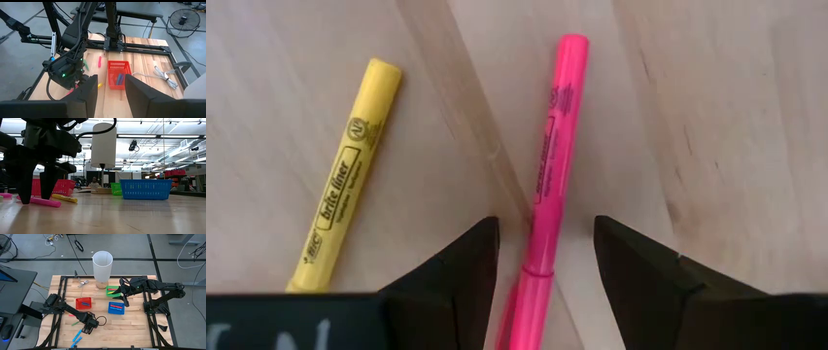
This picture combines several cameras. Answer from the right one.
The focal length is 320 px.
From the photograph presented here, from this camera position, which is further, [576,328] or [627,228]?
[576,328]

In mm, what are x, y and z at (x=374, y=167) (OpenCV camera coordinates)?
(-44, -3, 95)

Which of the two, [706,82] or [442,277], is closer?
[442,277]

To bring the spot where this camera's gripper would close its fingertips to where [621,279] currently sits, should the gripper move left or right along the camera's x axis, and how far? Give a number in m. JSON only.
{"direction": "right", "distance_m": 0.017}

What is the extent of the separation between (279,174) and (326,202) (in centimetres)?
1.7

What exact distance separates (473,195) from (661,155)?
2.42 inches

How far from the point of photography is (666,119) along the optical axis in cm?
9.9

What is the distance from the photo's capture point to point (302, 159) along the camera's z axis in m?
0.09

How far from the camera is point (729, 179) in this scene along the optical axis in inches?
4.15

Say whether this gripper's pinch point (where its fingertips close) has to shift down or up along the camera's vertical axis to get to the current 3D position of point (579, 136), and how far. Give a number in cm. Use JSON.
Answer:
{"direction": "up", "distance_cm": 3.2}

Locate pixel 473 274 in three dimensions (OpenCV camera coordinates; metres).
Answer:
(-0.010, 0.022, 0.071)

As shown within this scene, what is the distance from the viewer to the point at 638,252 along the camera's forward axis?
0.08m

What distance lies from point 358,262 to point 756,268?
0.14 meters

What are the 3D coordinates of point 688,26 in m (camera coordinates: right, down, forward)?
(0.050, -0.045, 0.092)

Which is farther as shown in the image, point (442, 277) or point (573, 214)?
point (573, 214)

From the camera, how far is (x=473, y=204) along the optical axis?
0.10m

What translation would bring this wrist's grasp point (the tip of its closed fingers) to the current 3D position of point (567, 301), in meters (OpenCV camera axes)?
(0.007, 0.025, 0.002)

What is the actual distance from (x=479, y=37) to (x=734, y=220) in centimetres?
10.5

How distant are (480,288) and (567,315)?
49mm

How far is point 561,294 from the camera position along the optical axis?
0.11 metres

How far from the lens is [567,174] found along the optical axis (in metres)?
0.10

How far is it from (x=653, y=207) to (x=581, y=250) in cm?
2.8

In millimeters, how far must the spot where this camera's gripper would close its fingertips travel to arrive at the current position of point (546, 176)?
25

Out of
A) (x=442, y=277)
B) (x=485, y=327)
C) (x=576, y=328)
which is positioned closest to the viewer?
(x=442, y=277)

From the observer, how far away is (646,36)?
9.2cm

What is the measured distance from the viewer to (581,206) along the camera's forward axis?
0.10 meters

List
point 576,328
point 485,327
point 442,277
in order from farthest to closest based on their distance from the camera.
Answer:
point 576,328 > point 485,327 > point 442,277
